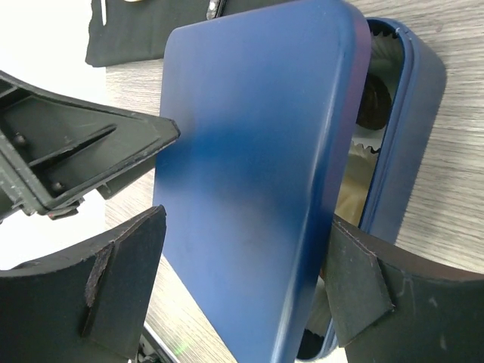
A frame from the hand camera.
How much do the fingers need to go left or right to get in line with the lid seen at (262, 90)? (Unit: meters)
To line the gripper up with the lid seen at (262, 90), it needs to move 0.012 m right.

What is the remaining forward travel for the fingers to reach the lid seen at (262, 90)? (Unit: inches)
Along the tool axis, the lid seen at (262, 90) sits beyond the tool tip by 1.4 in.

